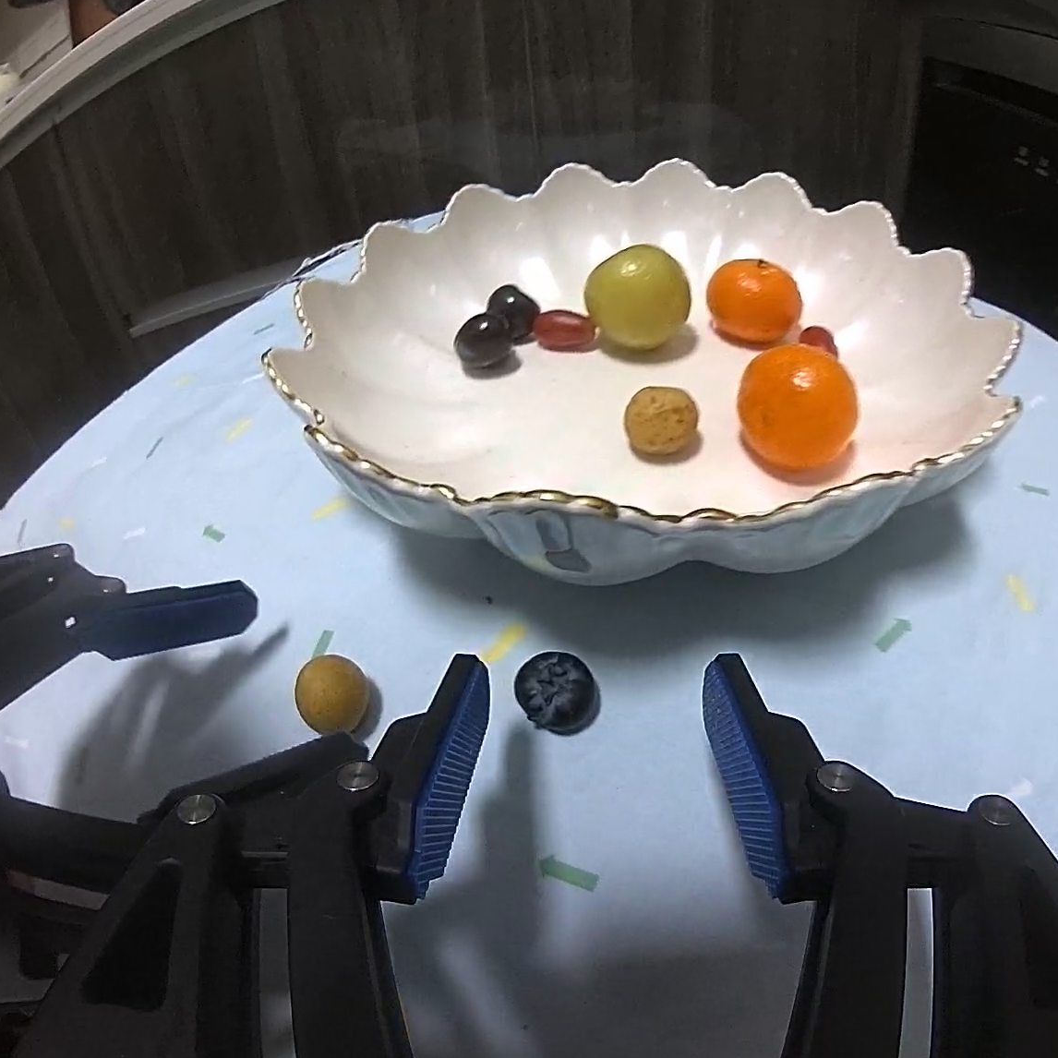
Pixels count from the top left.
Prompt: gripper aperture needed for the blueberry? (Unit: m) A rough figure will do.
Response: 0.02 meters.

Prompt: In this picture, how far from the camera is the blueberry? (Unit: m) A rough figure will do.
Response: 0.14 meters.

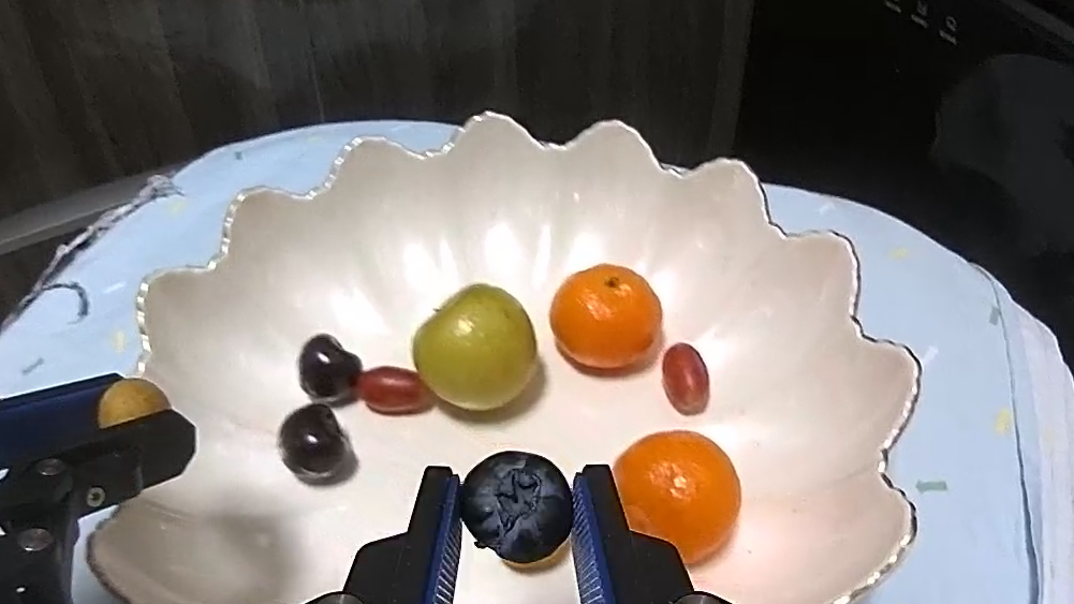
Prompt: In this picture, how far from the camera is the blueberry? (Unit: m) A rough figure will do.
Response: 0.11 meters.

